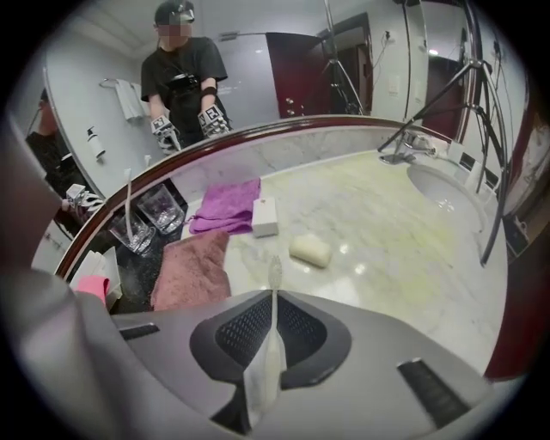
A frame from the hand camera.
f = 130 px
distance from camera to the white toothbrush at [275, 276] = 117 millimetres
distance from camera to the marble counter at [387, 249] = 157 millimetres
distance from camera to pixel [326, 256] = 157 millimetres
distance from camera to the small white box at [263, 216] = 201 millimetres
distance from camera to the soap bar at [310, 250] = 163 millimetres
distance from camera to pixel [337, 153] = 379 millimetres
